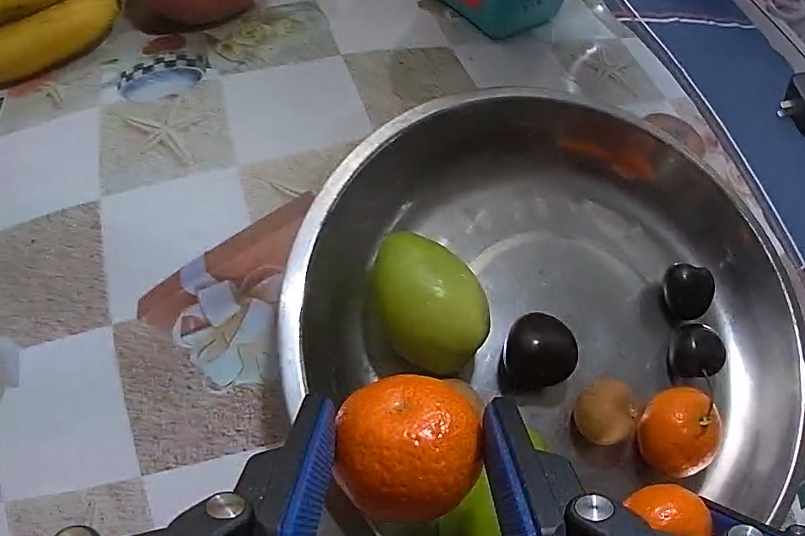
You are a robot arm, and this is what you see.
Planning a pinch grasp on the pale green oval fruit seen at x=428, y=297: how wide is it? 0.047 metres.
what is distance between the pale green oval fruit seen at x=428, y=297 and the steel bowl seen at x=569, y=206 0.106 metres.
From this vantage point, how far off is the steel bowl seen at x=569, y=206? 0.241 metres.
